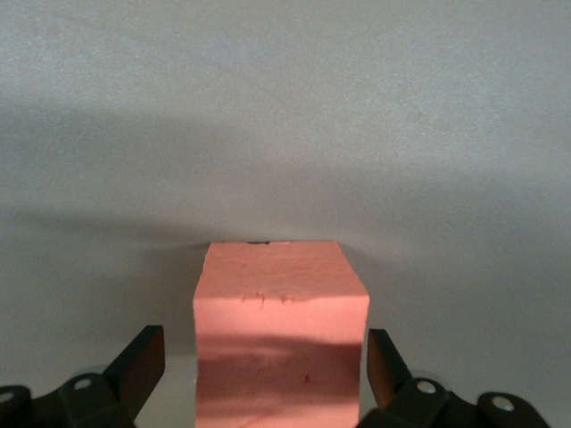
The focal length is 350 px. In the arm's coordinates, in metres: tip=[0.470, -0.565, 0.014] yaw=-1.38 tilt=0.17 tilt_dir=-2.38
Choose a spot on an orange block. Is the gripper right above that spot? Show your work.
Orange block: at (279, 335)
Spot straight below the gripper: (266, 348)
Offset right in the picture ≈ 0.004 m
Offset up in the picture ≈ 0.033 m
Picture right, in the arm's axes = (cos(yaw), sin(yaw)) = (cos(-1.38), sin(-1.38)) = (0.190, -0.982)
Picture up, in the arm's axes = (-sin(yaw), cos(yaw)) = (0.982, 0.190)
Move = offset right * picture right + offset up * picture up = 0.004 * (0.190, -0.982) + 0.033 * (0.982, 0.190) = (0.033, 0.002) m
Target = tip + move = (0.470, -0.565) + (0.033, 0.002) = (0.503, -0.563) m
Distance to move = sqrt(0.033^2 + 0.002^2) = 0.033 m
Lined up (within 0.02 m)? 0.033 >= 0.02, so no
